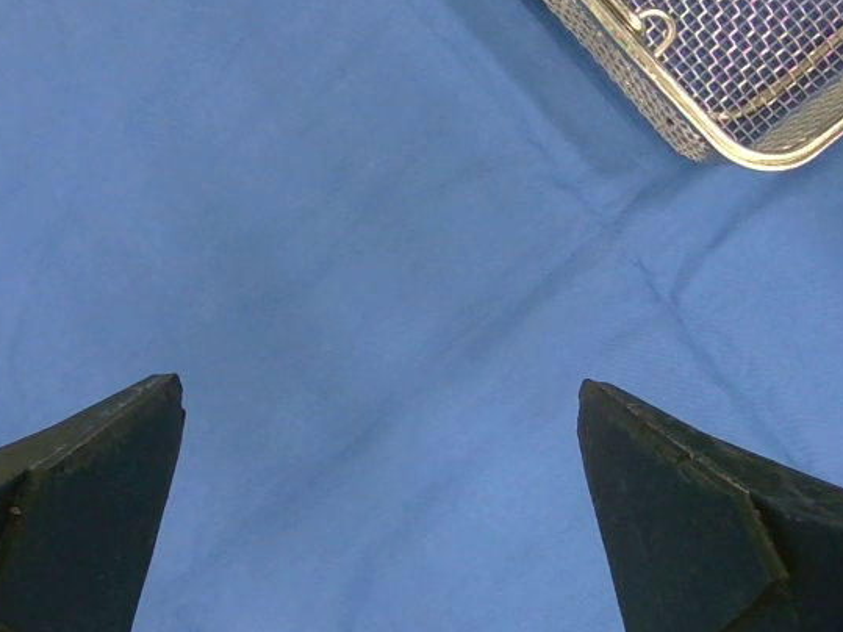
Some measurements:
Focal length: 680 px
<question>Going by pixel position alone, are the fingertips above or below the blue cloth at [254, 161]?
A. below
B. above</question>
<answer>A.</answer>
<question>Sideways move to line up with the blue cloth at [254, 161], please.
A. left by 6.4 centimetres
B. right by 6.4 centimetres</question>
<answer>A.</answer>
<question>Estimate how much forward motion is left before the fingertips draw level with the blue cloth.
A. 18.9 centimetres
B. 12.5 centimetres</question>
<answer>A.</answer>
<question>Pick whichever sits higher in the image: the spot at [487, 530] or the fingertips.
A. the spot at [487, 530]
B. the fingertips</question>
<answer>B.</answer>
